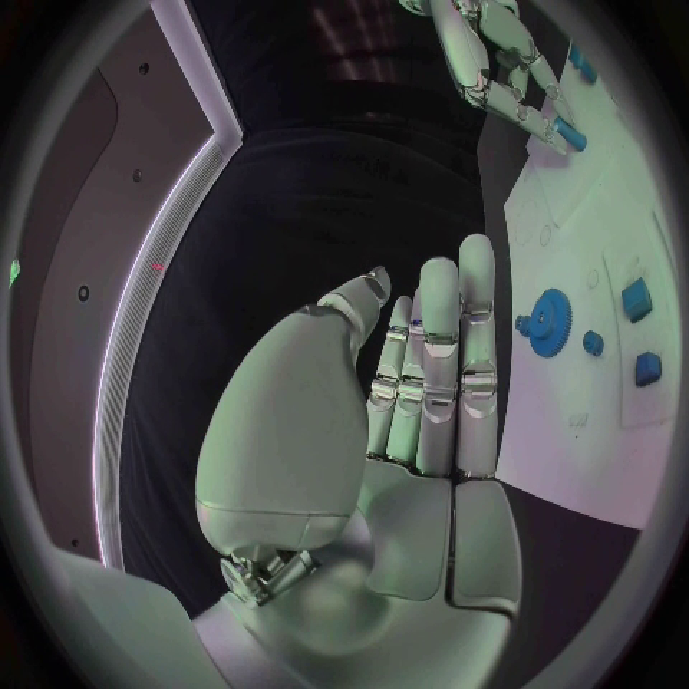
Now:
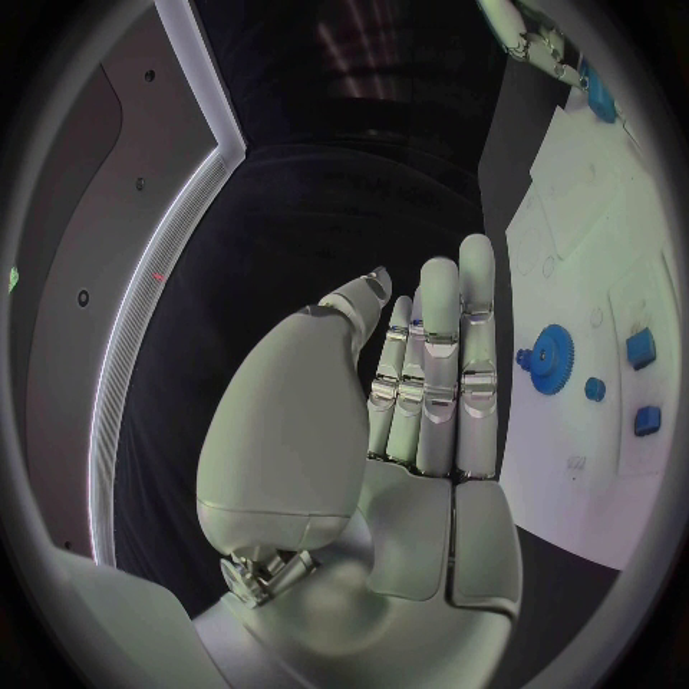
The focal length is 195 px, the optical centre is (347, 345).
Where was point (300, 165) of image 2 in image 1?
[298, 149]
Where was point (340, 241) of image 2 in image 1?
[340, 223]
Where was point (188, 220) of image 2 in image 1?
[186, 209]
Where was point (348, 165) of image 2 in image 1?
[346, 148]
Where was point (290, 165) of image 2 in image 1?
[288, 150]
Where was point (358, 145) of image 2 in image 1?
[356, 128]
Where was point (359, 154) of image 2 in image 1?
[357, 136]
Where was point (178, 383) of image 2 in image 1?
[181, 372]
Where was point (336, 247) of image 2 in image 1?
[336, 228]
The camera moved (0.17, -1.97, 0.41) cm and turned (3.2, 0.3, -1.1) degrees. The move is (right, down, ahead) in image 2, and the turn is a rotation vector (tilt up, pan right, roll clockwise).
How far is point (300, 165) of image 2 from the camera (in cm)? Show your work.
In image 1: (298, 149)
Lens distortion: too large to triangulate
Depth by eye ≈ 89.6 cm
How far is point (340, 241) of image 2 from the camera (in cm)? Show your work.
In image 1: (340, 223)
Lens distortion: too large to triangulate
Depth by eye ≈ 75.9 cm
